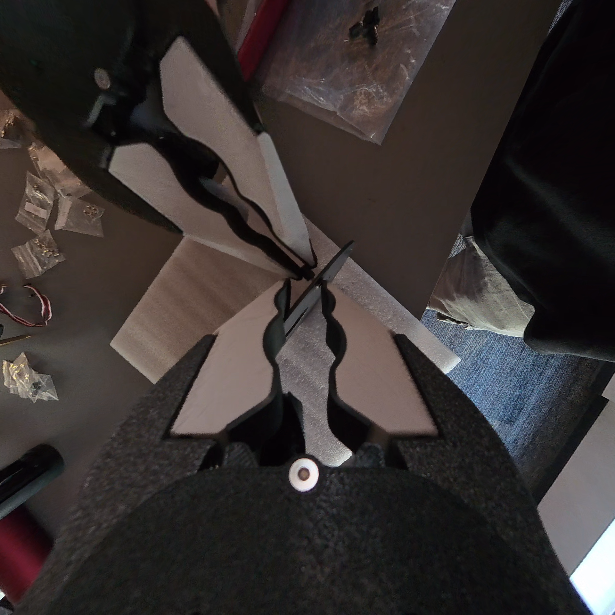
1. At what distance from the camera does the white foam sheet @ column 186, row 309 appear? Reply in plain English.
The white foam sheet @ column 186, row 309 lies at roughly 30.5 centimeters from the camera.
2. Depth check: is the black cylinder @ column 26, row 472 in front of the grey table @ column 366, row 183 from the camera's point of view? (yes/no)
No
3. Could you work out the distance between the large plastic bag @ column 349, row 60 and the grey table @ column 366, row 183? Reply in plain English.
The Euclidean distance from the large plastic bag @ column 349, row 60 to the grey table @ column 366, row 183 measures 10.6 centimeters.
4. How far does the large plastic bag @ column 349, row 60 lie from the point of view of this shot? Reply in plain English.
In this image, the depth of the large plastic bag @ column 349, row 60 is roughly 23.4 centimeters.
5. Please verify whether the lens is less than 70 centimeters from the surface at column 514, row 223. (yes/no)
Yes
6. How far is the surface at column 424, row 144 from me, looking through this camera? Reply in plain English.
In camera coordinates, the surface at column 424, row 144 has a depth of 23.9 centimeters.
